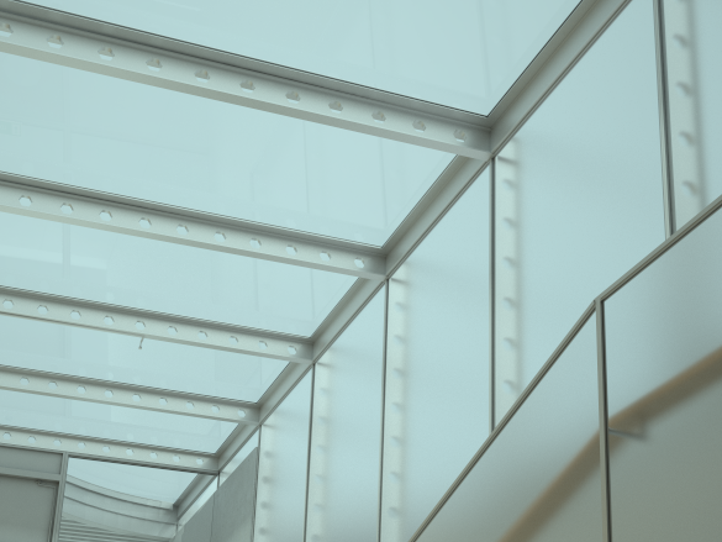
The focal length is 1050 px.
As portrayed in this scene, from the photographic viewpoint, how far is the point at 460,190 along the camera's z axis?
810cm

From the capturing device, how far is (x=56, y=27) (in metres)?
6.81

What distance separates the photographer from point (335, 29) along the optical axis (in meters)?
7.00

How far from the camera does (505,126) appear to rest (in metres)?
7.65

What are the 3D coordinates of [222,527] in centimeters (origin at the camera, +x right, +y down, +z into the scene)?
(-163, 298, 1225)

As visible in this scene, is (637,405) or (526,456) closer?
(637,405)

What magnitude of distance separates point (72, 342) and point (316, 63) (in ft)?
14.9

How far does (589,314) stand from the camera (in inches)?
116

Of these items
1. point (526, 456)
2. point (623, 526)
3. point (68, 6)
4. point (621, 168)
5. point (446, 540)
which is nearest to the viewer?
point (623, 526)

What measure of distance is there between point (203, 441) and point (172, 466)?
0.54 meters

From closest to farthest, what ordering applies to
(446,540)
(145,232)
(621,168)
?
(446,540) → (621,168) → (145,232)

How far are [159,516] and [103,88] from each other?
6.66 m

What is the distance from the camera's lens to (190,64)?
280 inches

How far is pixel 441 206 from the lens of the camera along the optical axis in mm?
8351

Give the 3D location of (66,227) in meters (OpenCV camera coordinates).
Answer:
(-2.37, -0.35, 8.71)

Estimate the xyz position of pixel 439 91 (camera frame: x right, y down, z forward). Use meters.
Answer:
(0.50, -1.10, 7.53)

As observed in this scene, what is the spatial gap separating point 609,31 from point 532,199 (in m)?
0.98

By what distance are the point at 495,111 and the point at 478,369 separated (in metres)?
1.76

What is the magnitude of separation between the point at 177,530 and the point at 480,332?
6.71 m

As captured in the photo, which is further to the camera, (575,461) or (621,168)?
(621,168)

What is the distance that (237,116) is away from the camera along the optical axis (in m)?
7.65

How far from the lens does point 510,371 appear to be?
666 centimetres

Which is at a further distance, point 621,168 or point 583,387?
point 621,168
